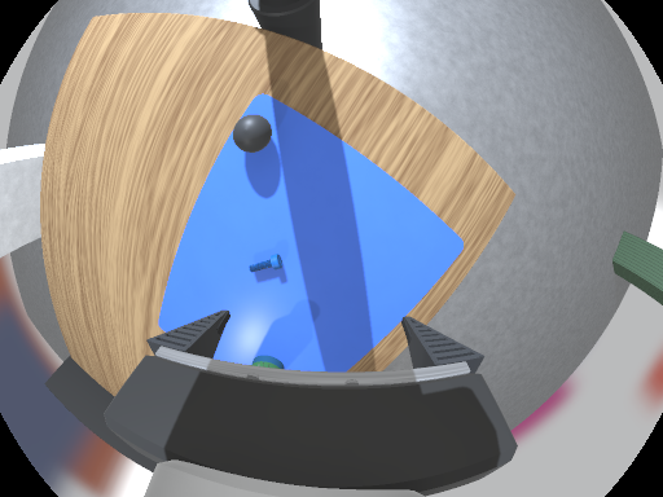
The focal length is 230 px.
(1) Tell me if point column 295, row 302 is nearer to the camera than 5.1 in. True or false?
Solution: False
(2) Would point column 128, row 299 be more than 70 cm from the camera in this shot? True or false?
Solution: False
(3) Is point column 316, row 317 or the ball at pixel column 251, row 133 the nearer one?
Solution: The ball at pixel column 251, row 133
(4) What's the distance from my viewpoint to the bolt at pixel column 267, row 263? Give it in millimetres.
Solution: About 275 mm
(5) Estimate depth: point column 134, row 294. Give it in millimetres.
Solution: About 311 mm
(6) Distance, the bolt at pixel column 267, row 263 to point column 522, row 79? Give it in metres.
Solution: About 1.497 m
